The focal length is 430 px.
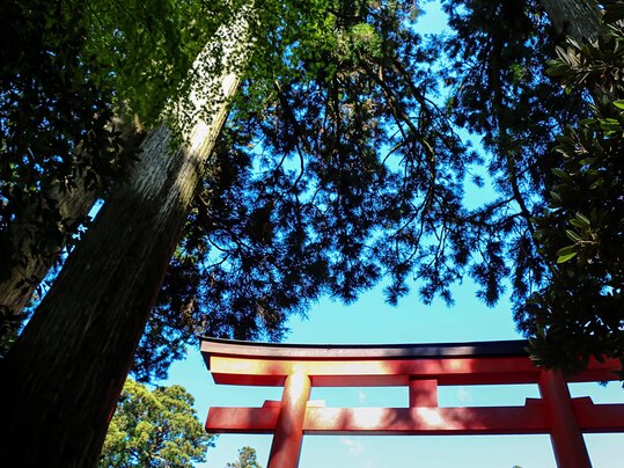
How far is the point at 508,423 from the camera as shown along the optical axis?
3.99 m

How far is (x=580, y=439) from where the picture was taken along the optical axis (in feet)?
12.0

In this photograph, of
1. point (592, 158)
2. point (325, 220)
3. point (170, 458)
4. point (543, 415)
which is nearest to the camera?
point (592, 158)

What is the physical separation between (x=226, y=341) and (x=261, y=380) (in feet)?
1.86

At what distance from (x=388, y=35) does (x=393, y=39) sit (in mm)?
88

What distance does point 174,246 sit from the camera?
2288 mm

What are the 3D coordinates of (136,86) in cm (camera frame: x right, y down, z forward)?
(-78, -65, 193)

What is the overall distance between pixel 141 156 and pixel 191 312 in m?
3.68

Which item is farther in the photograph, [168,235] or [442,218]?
[442,218]

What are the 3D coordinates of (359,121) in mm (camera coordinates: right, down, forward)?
(671, -1595, 6131)

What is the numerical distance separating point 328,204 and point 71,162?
4831 mm

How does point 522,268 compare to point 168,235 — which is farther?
point 522,268

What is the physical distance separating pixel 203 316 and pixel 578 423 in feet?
14.4

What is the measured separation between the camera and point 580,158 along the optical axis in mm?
1771

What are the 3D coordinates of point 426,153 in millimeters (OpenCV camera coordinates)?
(1610, -1130, 6083)

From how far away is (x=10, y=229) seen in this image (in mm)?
1508

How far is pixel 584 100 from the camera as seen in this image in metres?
4.56

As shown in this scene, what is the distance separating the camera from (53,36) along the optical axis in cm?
151

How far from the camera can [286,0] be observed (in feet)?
8.00

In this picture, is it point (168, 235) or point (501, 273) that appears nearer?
point (168, 235)

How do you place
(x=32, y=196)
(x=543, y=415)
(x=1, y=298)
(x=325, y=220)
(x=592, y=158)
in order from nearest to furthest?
(x=32, y=196)
(x=592, y=158)
(x=1, y=298)
(x=543, y=415)
(x=325, y=220)

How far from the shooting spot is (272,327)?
5873 mm

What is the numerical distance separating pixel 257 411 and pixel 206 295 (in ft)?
6.75
